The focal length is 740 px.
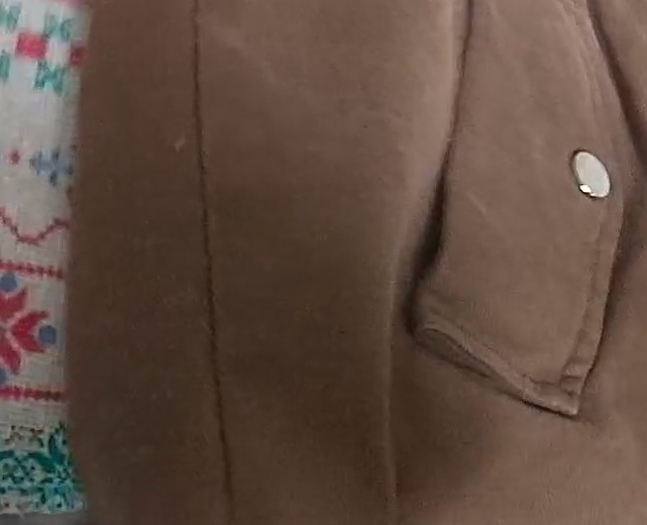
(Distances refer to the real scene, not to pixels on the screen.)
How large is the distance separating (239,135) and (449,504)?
84mm

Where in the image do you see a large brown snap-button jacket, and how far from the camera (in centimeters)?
(403, 194), 14.7 centimeters

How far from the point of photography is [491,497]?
0.148 metres

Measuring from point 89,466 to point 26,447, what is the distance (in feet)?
0.038

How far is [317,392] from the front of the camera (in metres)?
0.128

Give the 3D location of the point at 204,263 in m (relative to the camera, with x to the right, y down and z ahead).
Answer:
(-0.020, 0.000, 0.127)

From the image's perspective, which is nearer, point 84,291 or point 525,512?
point 84,291

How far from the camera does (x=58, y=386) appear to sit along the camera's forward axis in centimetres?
11.8

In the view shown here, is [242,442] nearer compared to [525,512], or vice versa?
[242,442]

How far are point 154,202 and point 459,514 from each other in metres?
0.087

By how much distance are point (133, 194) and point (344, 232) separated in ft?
0.128

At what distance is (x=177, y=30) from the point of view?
0.137 meters

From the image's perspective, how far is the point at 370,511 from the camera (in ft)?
0.412

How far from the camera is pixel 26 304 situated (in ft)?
0.386

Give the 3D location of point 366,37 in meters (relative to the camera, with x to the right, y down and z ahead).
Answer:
(0.009, -0.049, 0.155)

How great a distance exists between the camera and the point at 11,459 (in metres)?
0.113

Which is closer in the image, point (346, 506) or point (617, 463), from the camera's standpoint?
point (346, 506)

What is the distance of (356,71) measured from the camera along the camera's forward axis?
0.150m
